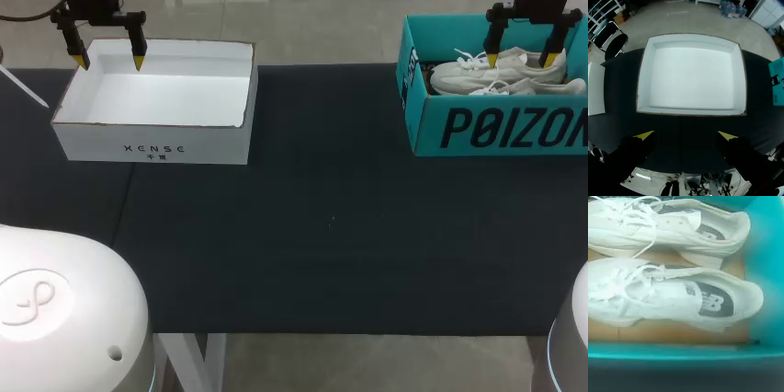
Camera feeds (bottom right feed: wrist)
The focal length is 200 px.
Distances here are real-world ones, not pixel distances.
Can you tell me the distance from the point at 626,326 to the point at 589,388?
5.09 inches

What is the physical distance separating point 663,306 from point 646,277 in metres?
0.04

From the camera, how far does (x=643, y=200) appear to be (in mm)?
287

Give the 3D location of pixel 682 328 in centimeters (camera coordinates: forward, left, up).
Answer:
(35.1, 0.5, -5.9)

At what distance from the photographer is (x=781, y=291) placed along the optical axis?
31.7 cm

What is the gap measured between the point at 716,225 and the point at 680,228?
4.24 inches

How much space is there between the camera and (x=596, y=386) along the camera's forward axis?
294 mm

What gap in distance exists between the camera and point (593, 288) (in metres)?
0.25

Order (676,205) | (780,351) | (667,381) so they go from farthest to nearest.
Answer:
(667,381)
(676,205)
(780,351)

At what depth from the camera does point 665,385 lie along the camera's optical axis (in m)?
0.34

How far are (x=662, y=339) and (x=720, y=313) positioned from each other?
106 millimetres

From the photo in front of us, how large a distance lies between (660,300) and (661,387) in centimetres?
17.5

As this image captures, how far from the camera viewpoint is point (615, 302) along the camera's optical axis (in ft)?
0.81

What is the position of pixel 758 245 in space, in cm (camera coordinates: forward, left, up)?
(37.2, -14.6, 9.5)

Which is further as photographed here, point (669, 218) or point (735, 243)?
point (735, 243)

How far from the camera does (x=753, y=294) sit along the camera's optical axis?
0.927 feet

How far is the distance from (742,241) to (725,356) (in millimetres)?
183

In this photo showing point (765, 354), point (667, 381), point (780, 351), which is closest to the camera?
point (765, 354)

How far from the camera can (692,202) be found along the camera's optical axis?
0.963ft

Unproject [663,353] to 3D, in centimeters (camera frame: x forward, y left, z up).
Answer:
(20.9, 2.3, -6.2)

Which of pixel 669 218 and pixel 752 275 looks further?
pixel 752 275

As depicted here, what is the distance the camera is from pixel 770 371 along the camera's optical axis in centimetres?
42.2
